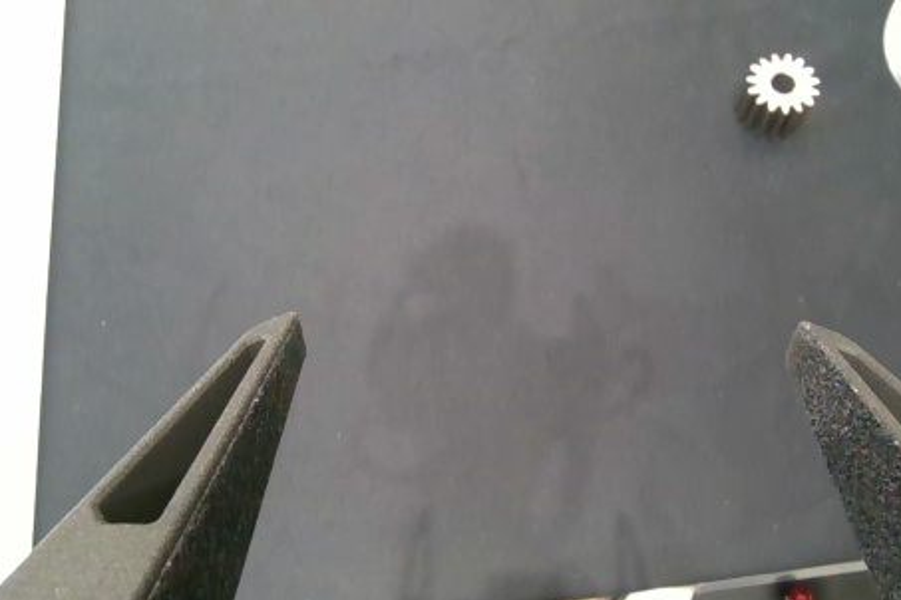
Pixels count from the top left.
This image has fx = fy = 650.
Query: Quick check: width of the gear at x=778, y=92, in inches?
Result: 1.6in
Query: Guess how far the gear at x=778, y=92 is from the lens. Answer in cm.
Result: Around 38.3cm.
